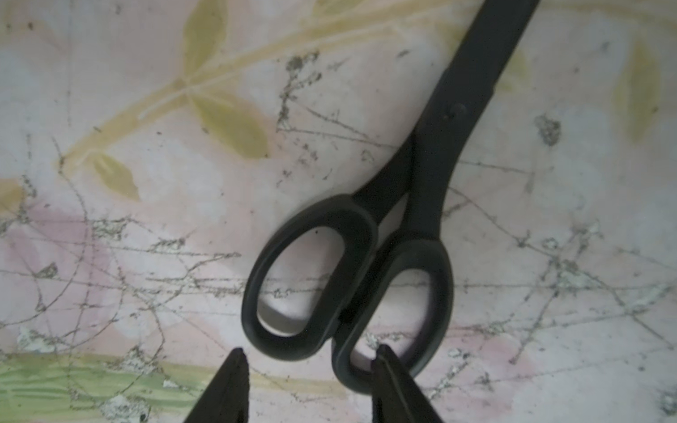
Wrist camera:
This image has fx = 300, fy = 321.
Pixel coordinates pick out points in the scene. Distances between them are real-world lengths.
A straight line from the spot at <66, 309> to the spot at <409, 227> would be 15cm long.
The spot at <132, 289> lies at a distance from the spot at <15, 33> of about 10cm.
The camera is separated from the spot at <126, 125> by 10cm.
